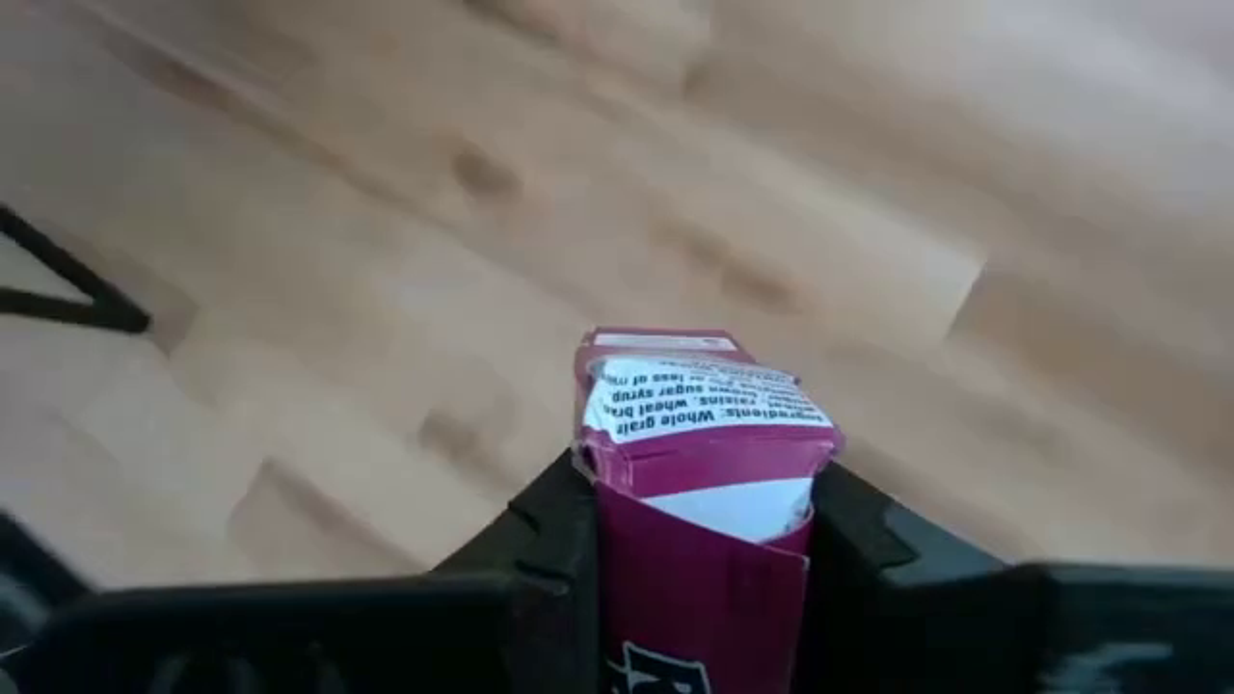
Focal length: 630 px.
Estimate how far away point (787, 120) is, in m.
0.264
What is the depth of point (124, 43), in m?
0.330
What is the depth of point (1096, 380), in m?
0.231
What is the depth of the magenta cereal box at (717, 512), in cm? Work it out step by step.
Physical size ≈ 2.6 cm
Edges: (597, 510), (813, 515)
Size in pixels = sqrt((813 - 597)^2 + (515 - 510)^2) = 216 px
Distance = focal length * physical size / size in pixels = 630 * 2.6 / 216 = 7.6 cm
